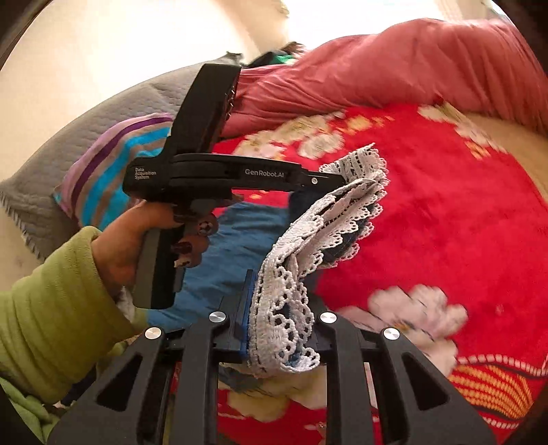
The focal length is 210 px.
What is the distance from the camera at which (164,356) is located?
2.37 inches

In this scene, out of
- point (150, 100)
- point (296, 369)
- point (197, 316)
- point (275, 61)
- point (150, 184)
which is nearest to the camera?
point (296, 369)

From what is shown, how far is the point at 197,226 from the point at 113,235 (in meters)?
0.07

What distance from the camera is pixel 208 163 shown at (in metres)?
0.11

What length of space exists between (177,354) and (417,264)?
19.2 cm

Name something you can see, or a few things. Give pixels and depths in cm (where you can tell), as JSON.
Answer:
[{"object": "striped pillow", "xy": [103, 171], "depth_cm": 53.0}, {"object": "green sleeve", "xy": [58, 308]}, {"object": "blue pants", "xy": [236, 246], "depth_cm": 26.6}, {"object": "red flowered blanket", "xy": [445, 223], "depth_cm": 16.6}, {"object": "pink quilt", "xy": [394, 68], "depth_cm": 37.3}]

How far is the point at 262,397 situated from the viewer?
0.422 ft

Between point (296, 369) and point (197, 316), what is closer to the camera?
point (296, 369)

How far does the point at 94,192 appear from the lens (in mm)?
507

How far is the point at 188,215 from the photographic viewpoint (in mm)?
137

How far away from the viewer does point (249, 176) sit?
0.12m

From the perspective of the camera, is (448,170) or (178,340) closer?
(178,340)

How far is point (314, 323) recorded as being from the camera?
0.265ft

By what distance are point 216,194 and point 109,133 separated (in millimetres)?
818

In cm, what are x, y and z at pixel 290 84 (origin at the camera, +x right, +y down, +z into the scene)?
(5.9, -45.9, 57.1)

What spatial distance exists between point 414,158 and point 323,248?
275 mm

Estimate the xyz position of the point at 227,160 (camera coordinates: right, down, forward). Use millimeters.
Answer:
(-26, -38, 116)

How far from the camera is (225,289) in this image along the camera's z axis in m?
0.22
